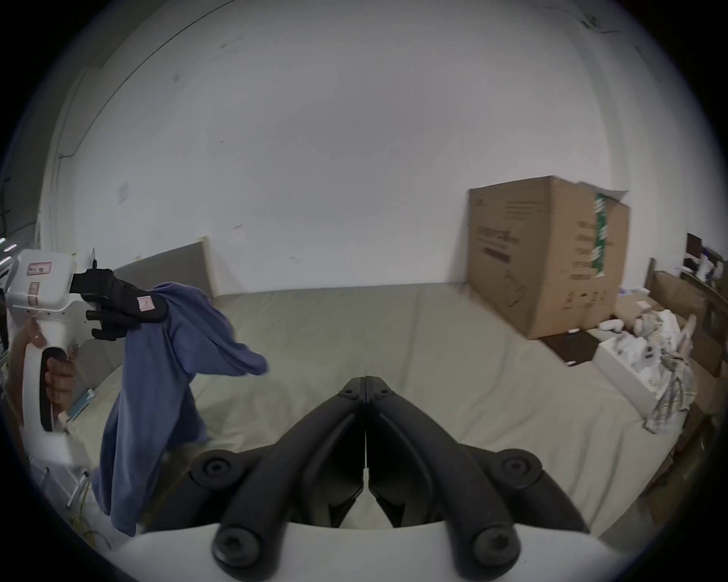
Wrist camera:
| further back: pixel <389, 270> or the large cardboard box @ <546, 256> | pixel <389, 270> |
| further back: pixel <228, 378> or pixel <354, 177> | pixel <354, 177> |
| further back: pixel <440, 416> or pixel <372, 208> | pixel <372, 208> |
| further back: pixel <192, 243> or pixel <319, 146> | pixel <192, 243> |
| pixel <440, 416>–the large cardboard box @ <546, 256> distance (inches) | 20.2 |
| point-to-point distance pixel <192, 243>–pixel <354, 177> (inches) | 43.3 |
